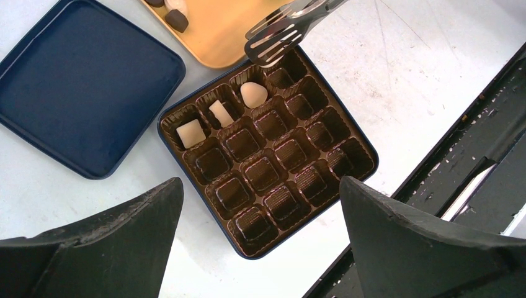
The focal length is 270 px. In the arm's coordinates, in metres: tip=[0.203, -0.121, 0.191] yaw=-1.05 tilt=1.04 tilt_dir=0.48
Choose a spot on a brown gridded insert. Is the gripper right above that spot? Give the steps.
Brown gridded insert: at (267, 166)
Going straight down, the gripper lands at: (254, 187)
Offset right in the image ~ 0.016 m
Offset up in the image ~ 0.026 m
Image right, in the arm's axes = (cos(yaw), sin(yaw)) = (cos(-1.05), sin(-1.05)) = (0.498, -0.867)
Image up, in the arm's axes = (-sin(yaw), cos(yaw)) = (0.867, 0.498)
Move = offset right * image right + offset up * image up = 0.016 * (0.498, -0.867) + 0.026 * (0.867, 0.498) = (0.031, -0.001) m
New position = tip + move = (0.203, -0.121) + (0.031, -0.001) = (0.234, -0.122) m
Distance to move = sqrt(0.031**2 + (-0.001)**2) = 0.031 m
Lined up (within 0.02 m)? 0.031 >= 0.02, so no
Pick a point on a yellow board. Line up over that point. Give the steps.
Yellow board: at (221, 18)
Going straight down, the gripper lands at: (254, 187)
Offset right in the image ~ -0.044 m
Offset up in the image ~ 0.225 m
Image right, in the arm's axes = (cos(yaw), sin(yaw)) = (cos(-1.05), sin(-1.05)) = (0.498, -0.867)
Image up, in the arm's axes = (-sin(yaw), cos(yaw)) = (0.867, 0.498)
Move = offset right * image right + offset up * image up = -0.044 * (0.498, -0.867) + 0.225 * (0.867, 0.498) = (0.173, 0.150) m
New position = tip + move = (0.203, -0.121) + (0.173, 0.150) = (0.376, 0.029) m
Distance to move = sqrt(0.173**2 + 0.150**2) = 0.229 m
Lined up before moving (within 0.02 m)? 0.229 >= 0.02, so no
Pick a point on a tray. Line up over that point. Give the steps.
Tray: at (92, 77)
Going straight down, the gripper lands at: (254, 187)
Offset right in the image ~ -0.206 m
Offset up in the image ~ 0.139 m
Image right, in the arm's axes = (cos(yaw), sin(yaw)) = (cos(-1.05), sin(-1.05)) = (0.498, -0.867)
Image up, in the arm's axes = (-sin(yaw), cos(yaw)) = (0.867, 0.498)
Move = offset right * image right + offset up * image up = -0.206 * (0.498, -0.867) + 0.139 * (0.867, 0.498) = (0.018, 0.248) m
New position = tip + move = (0.203, -0.121) + (0.018, 0.248) = (0.221, 0.127) m
Distance to move = sqrt(0.018**2 + 0.248**2) = 0.249 m
Lined up before moving (within 0.02 m)? 0.249 >= 0.02, so no
